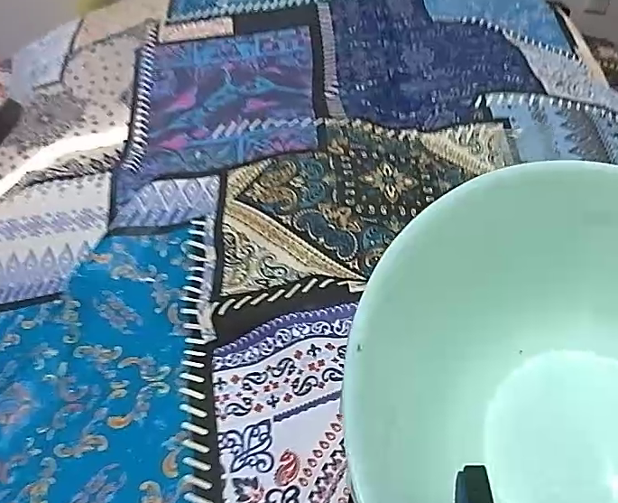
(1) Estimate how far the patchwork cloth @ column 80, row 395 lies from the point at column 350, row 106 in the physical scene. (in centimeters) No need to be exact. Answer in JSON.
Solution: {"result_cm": 32}
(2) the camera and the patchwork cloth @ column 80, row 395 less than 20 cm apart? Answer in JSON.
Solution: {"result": false}
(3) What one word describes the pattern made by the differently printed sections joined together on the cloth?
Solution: Patchwork
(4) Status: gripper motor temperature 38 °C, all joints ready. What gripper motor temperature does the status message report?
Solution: 38 °C
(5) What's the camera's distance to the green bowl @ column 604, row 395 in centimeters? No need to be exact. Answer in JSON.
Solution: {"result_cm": 15}
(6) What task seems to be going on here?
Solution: The gripper seems to be reaching toward or handling a pale green bowl, though the exact task isn't clear.
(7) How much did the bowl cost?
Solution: The photo can't show what the bowl cost, so I can't tell.
